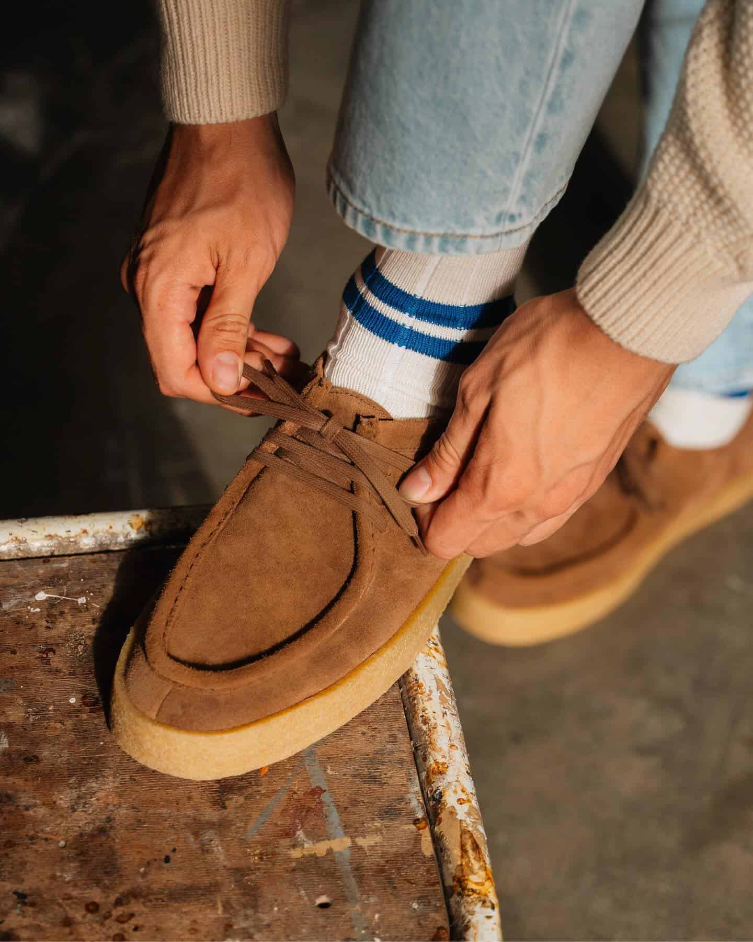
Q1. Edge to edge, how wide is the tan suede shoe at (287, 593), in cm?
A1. About 12.1 cm.

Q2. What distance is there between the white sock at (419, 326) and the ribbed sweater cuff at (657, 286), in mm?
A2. They're about 158 mm apart.

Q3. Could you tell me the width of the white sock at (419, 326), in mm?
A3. I'd estimate 78 mm.

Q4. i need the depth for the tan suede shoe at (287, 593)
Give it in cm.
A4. Its depth is about 62.9 cm.

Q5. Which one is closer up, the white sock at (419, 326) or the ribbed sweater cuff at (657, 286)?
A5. The ribbed sweater cuff sits closer.

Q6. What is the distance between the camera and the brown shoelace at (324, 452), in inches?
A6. Somewhere near 25.8 in.

